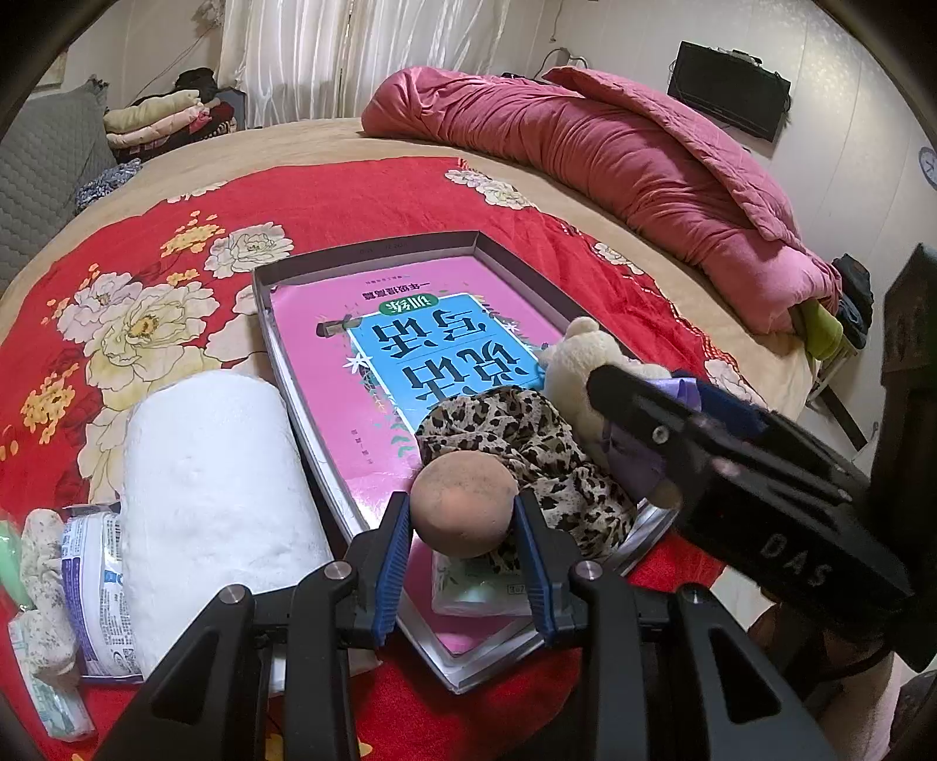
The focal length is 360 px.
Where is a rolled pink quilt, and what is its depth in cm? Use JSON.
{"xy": [615, 147], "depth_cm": 52.9}
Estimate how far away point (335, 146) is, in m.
0.72
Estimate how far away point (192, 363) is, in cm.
20.7
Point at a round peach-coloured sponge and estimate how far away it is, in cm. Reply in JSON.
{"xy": [463, 504], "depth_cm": 10.4}
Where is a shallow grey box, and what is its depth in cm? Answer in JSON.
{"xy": [270, 331], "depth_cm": 21.5}
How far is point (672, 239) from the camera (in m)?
0.51
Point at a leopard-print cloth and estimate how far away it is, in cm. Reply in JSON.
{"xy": [527, 434], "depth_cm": 15.5}
